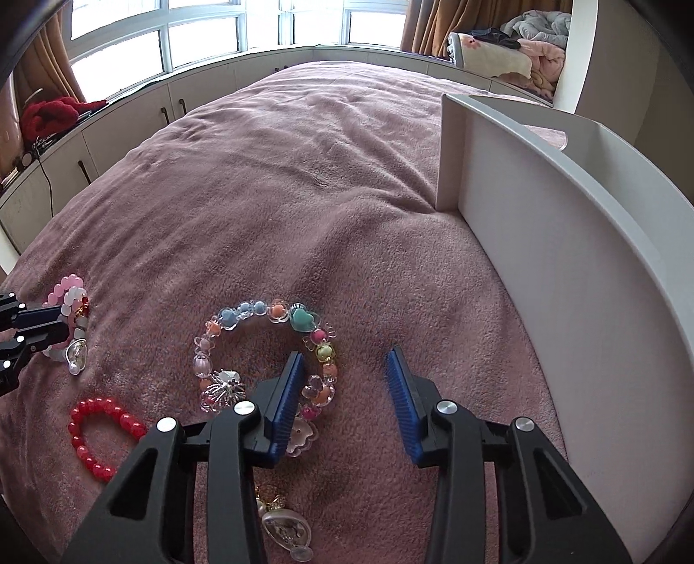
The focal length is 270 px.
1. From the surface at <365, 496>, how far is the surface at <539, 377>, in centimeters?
Roughly 11.0 cm in a straight line.
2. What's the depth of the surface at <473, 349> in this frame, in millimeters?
The depth is 126 mm.
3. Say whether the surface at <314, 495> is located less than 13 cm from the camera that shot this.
yep
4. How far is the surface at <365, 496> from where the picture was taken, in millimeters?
The depth is 86 mm.
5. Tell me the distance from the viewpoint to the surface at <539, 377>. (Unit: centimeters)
Roughly 11.4 cm.
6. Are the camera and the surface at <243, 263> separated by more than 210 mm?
nope
